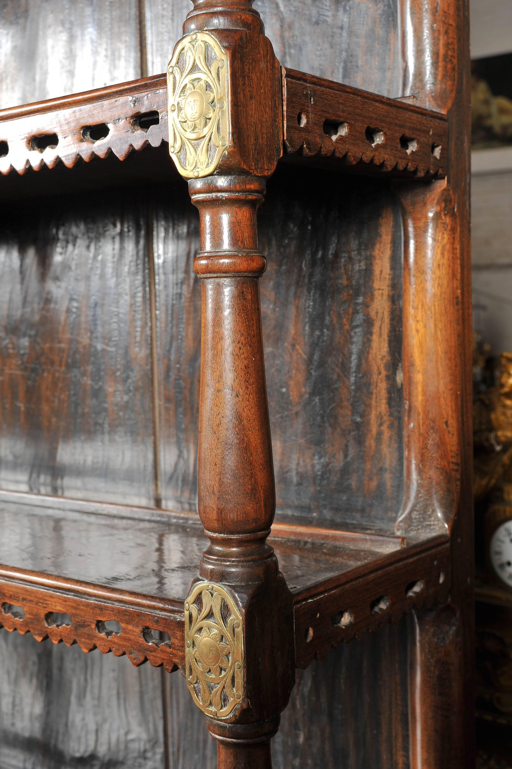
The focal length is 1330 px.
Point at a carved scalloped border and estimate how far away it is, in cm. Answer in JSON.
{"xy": [357, 125], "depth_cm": 113.9}
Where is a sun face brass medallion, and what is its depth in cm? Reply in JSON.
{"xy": [198, 105], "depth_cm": 103.5}
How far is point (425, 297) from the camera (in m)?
1.32
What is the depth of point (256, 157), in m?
1.04
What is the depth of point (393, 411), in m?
1.36
